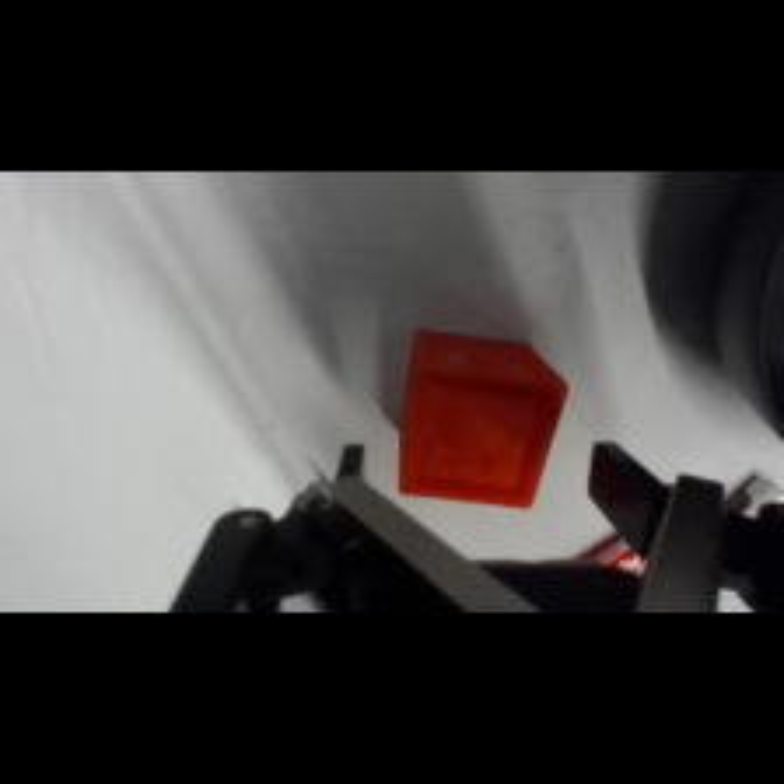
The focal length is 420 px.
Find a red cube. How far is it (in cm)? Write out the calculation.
Pixel: (481, 421)
Edge pixels: (408, 412), (554, 431)
Apparent size = √((554 - 408)² + (431 - 412)²) = 147 px
True size ≈ 5.6 cm
Depth = focal length · true size / apparent size = 420 · 5.6 / 147 = 16.0 cm
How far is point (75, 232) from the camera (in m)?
0.183
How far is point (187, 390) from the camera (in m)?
0.210
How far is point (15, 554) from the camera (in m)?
0.251
